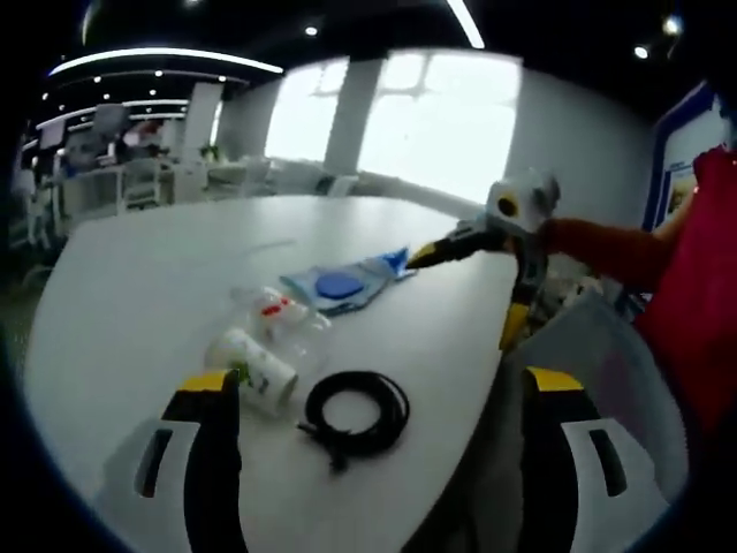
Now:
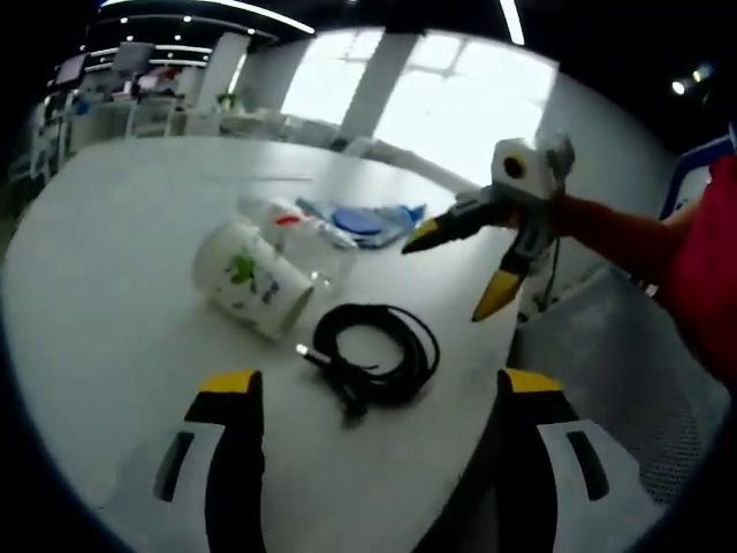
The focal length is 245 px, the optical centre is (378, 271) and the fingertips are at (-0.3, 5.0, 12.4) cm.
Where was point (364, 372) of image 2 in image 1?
[345, 434]
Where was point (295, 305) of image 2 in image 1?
[284, 392]
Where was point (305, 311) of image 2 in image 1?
[295, 392]
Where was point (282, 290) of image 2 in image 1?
[271, 384]
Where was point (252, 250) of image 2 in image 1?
[245, 354]
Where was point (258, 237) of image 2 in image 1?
[248, 340]
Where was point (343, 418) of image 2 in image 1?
[330, 471]
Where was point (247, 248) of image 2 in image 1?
[240, 353]
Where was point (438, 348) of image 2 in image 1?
[407, 402]
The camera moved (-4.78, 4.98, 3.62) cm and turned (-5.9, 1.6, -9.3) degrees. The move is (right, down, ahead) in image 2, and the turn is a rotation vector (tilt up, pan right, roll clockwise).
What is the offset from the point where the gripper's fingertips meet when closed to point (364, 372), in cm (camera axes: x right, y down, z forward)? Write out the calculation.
Match in image 1: (345, 434)
Lens distortion: too large to triangulate
Depth by eye: about 16.7 cm
Right of the camera: about -1.0 cm
Down from the camera: about 7.4 cm
From the fingertips = (right, down, depth) - fingertips = (-1.0, 7.4, 16.7) - (-0.3, 5.0, 12.4) = (-0.7, 2.4, 4.3) cm
Between the fingers? no
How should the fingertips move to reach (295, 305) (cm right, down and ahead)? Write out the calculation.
Match in image 1: (284, 392)
Lens distortion: too large to triangulate
Depth by eye: about 16.1 cm
Right of the camera: about -5.7 cm
Down from the camera: about 2.4 cm
From the fingertips = (right, down, depth) - fingertips = (-5.7, 2.4, 16.1) - (-0.3, 5.0, 12.4) = (-5.4, -2.6, 3.7) cm
Between the fingers? no
